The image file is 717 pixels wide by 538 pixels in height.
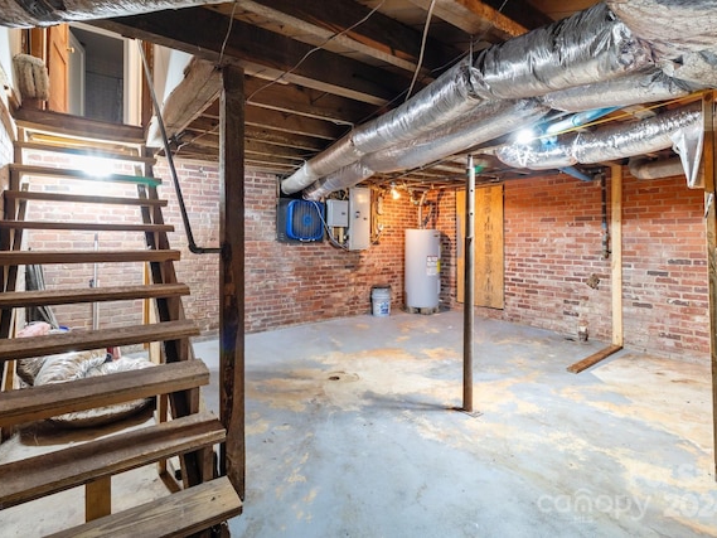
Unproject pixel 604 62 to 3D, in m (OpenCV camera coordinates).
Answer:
(0.85, -0.72, 1.32)

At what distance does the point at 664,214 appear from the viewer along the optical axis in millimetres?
3981

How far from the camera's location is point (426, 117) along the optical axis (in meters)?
2.11

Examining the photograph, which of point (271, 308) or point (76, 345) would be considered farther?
point (271, 308)

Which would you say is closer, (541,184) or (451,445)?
(451,445)

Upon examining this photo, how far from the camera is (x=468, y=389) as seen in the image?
2.73m

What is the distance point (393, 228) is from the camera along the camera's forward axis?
21.4 ft

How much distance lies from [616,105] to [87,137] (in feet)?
12.1

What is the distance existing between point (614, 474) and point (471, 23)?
2.36 m

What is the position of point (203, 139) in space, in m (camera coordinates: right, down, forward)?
(-1.51, -1.27, 3.68)

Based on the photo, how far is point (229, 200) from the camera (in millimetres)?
1852

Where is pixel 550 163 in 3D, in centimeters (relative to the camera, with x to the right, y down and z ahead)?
(173, -96, 341)

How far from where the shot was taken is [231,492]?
58.7 inches

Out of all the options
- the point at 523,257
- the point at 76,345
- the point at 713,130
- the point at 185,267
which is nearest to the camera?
the point at 76,345

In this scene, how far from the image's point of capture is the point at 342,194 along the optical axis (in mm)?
5616

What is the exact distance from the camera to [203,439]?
157 cm

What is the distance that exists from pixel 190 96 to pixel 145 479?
224 centimetres

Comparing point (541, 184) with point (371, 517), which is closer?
point (371, 517)

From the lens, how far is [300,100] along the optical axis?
9.26ft

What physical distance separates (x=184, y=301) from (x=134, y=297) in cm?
264

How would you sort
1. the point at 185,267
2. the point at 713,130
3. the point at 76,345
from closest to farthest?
the point at 76,345, the point at 713,130, the point at 185,267

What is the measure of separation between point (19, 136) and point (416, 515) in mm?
3716

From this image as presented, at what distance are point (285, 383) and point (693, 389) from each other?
336 cm
